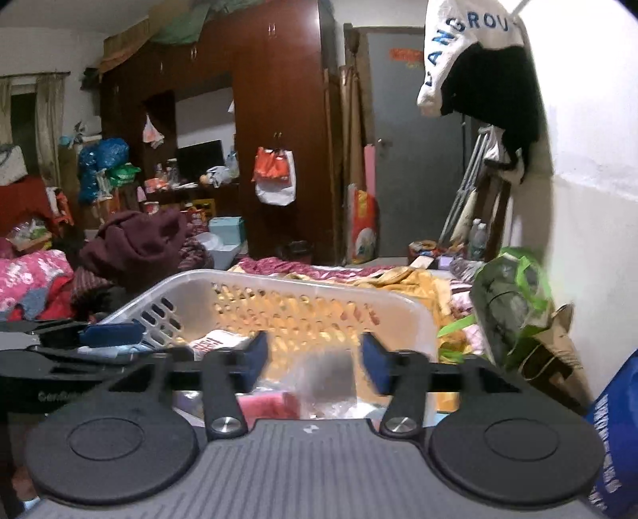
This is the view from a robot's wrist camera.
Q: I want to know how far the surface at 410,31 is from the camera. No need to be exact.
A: Depth: 2.0 meters.
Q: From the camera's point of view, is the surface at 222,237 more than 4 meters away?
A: No
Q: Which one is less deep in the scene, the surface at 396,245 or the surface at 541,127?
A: The surface at 541,127 sits closer.
